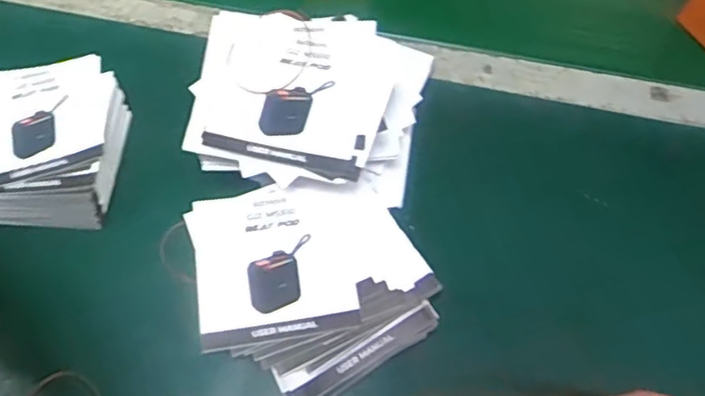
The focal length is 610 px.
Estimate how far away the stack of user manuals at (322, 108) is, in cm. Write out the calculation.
Opposite edges: (190, 86), (412, 132)
True span ≈ 17.2 cm
Apparent span = √((412 - 190)² + (132 - 86)²) = 227 px
Distance from the camera = focal length · true span / apparent span = 610 · 17.2 / 227 = 46.2 cm
